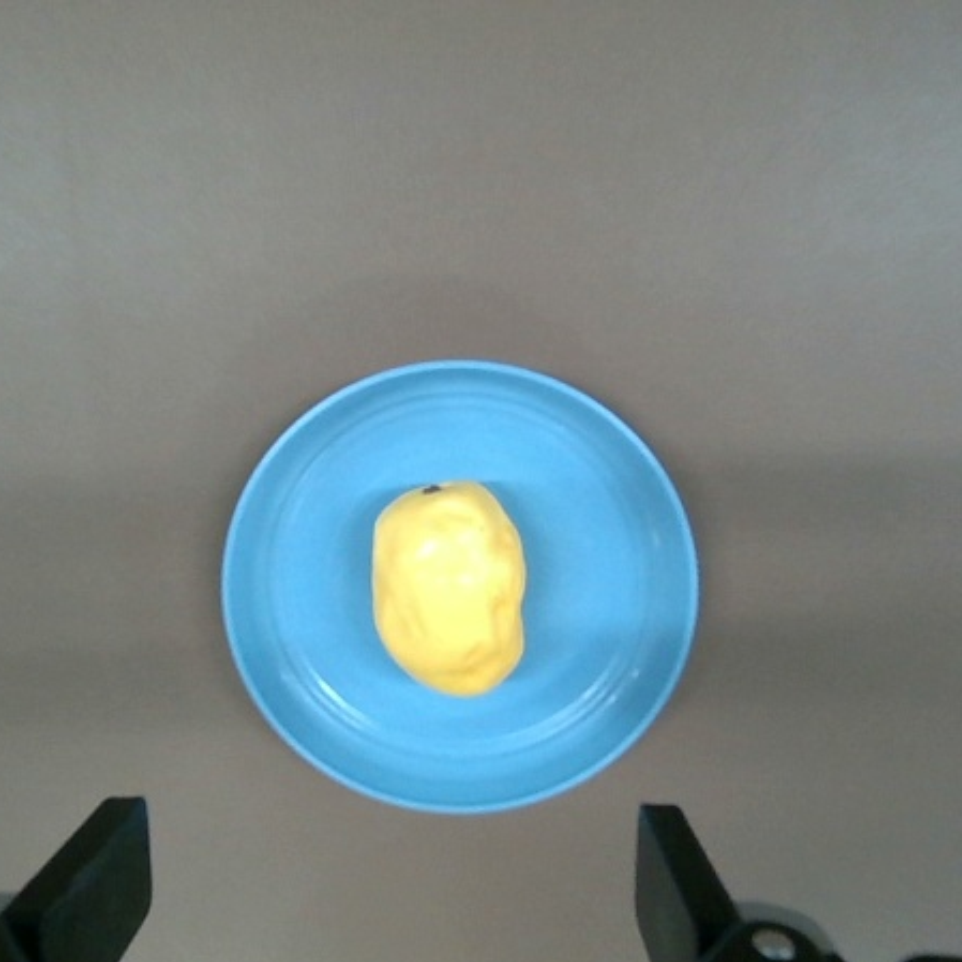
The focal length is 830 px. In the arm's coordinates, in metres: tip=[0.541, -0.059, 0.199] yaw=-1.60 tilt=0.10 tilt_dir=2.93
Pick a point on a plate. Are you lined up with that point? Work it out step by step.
Plate: pixel (609, 609)
Spot straight below the gripper: (429, 589)
Offset right in the picture ≈ 0.078 m
Offset up in the picture ≈ -0.024 m
Picture right, in the arm's axes = (cos(yaw), sin(yaw)) = (cos(-1.60), sin(-1.60)) = (-0.029, -1.000)
Picture up, in the arm's axes = (-sin(yaw), cos(yaw)) = (1.000, -0.029)
Move = offset right · picture right + offset up · picture up = 0.078 · (-0.029, -1.000) + (-0.024) · (1.000, -0.029) = (-0.026, -0.077) m
Goal = tip + move = (0.541, -0.059) + (-0.026, -0.077) = (0.515, -0.136) m
Distance to move = √((-0.026)² + (-0.077)²) = 0.081 m
Lined up (within 0.02 m)? 0.081 ≥ 0.02, so no
